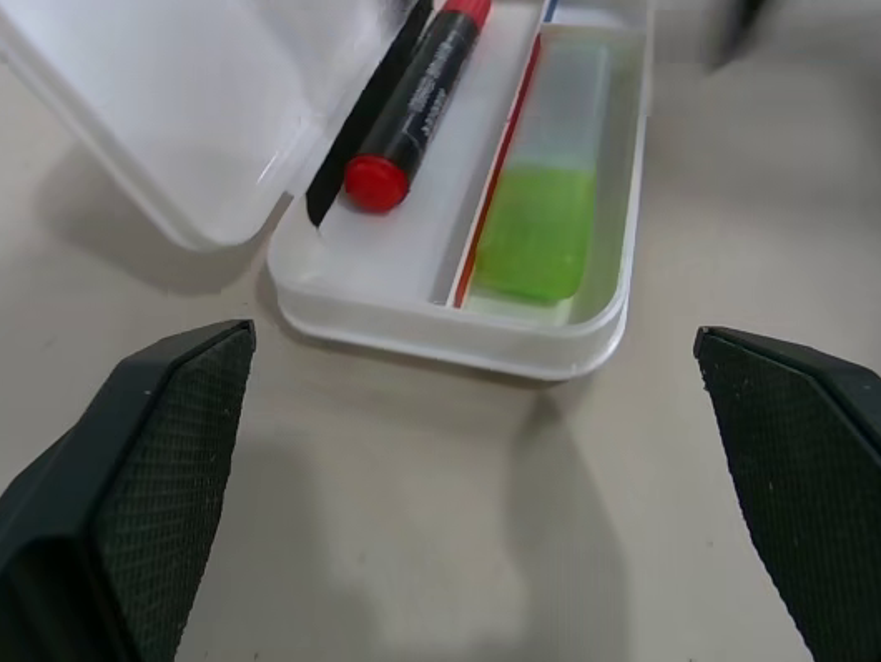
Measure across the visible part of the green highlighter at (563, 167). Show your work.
Real span ≈ 2.5 cm
Endpoints: (507, 156), (596, 175)
Span in pixels = √((596 − 507)² + (175 − 156)²) = 91 px
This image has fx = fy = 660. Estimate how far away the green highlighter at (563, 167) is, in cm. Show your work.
Distance = focal length × real span / span in pixels = 660 × 2.5 / 91 = 18.1 cm
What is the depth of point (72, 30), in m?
0.12
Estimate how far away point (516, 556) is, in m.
0.13
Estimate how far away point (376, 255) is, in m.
0.17
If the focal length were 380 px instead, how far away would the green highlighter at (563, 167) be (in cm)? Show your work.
Distance = focal length × real span / span in pixels = 380 × 2.5 / 91 = 10.4 cm
